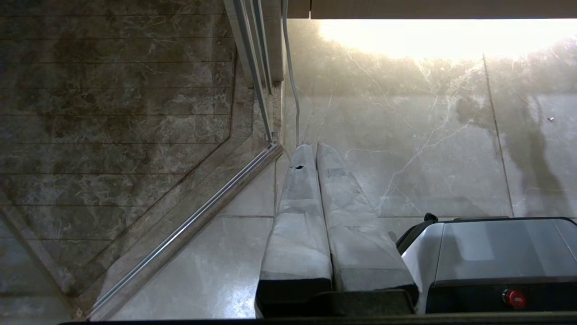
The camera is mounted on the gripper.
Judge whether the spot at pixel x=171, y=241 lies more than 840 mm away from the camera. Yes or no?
no
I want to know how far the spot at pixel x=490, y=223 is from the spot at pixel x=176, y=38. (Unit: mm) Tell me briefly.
Roughly 835 mm in a straight line.
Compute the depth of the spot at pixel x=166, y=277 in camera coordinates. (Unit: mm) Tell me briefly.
Somewhere near 643 mm.
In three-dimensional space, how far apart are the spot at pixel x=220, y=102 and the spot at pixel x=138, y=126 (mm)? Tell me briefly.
~211 mm
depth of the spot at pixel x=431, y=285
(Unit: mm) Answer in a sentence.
The spot at pixel x=431, y=285 sits about 431 mm away.
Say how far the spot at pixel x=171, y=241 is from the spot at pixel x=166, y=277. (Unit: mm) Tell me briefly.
About 83 mm apart.
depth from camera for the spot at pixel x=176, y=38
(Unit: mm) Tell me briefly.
Around 803 mm.
